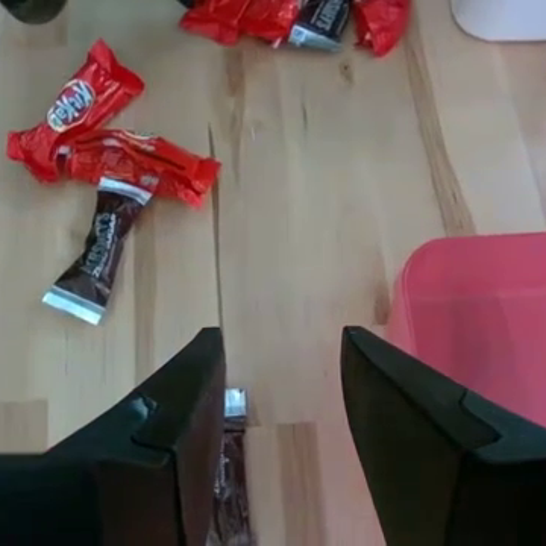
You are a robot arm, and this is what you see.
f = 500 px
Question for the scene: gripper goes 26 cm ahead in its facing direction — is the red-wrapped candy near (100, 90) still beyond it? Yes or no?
No.
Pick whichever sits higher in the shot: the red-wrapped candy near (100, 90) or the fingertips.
The red-wrapped candy near (100, 90).
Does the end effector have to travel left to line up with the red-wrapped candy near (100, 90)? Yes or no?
Yes.
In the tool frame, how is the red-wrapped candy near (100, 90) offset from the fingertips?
Left by 9.3 cm / up by 5.2 cm / forward by 19.8 cm.
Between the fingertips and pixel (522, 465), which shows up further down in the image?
Pixel (522, 465).
